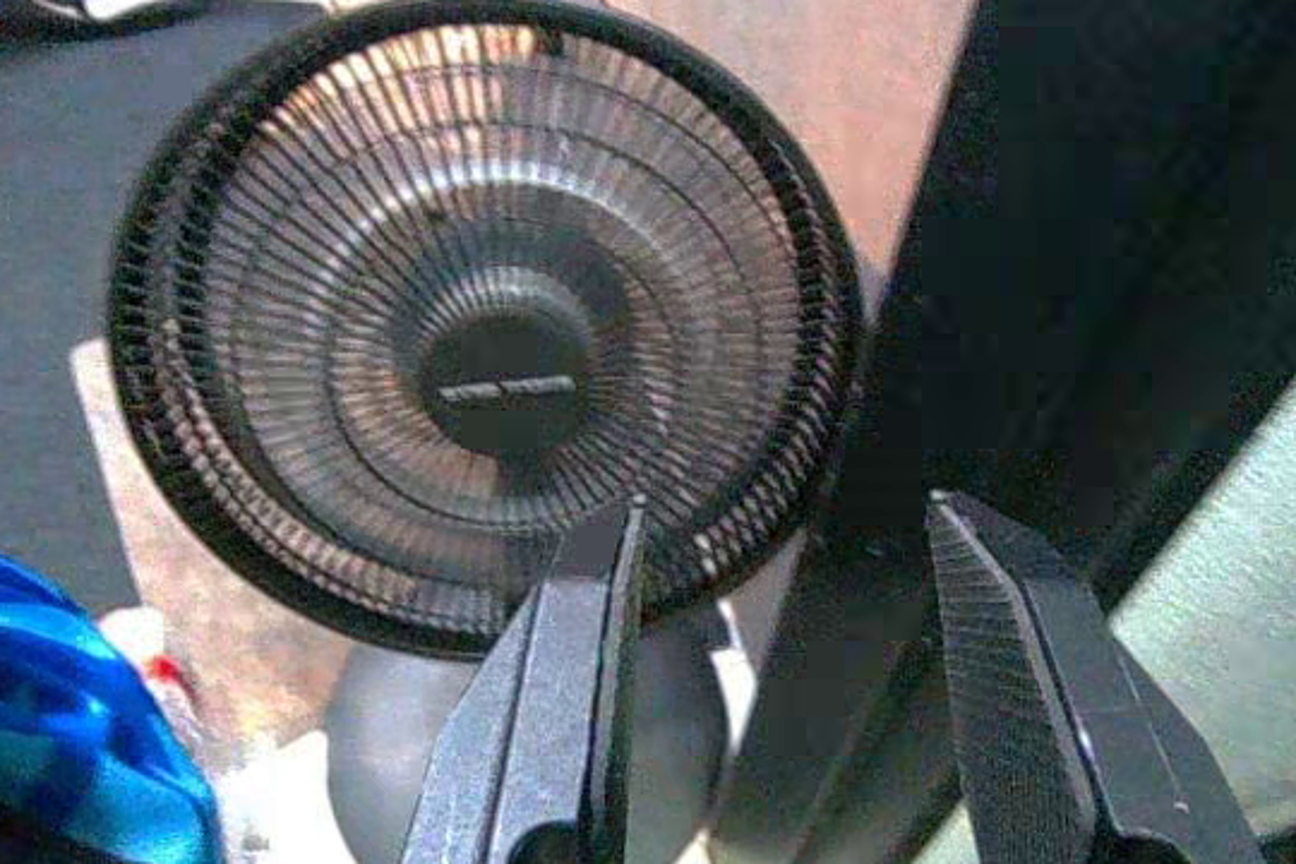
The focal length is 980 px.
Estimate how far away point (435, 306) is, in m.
0.456
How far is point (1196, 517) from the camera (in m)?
0.272
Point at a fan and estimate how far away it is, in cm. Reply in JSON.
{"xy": [490, 315], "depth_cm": 45.9}
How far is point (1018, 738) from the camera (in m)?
0.083
